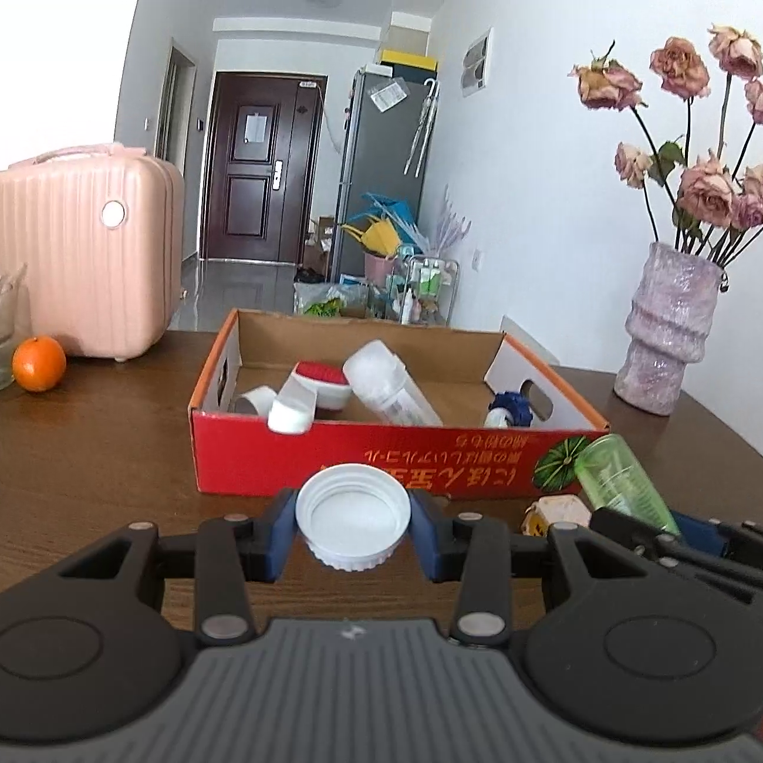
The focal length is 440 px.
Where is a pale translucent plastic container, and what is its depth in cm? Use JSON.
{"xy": [379, 380], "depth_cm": 34.4}
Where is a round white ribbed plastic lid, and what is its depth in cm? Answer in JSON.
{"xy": [353, 509], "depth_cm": 14.4}
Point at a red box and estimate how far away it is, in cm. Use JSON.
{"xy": [461, 459], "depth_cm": 30.8}
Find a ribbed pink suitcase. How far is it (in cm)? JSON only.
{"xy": [92, 218], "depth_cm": 37.0}
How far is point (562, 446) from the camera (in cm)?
31.7
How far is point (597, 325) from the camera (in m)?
1.01
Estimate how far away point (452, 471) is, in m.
0.31
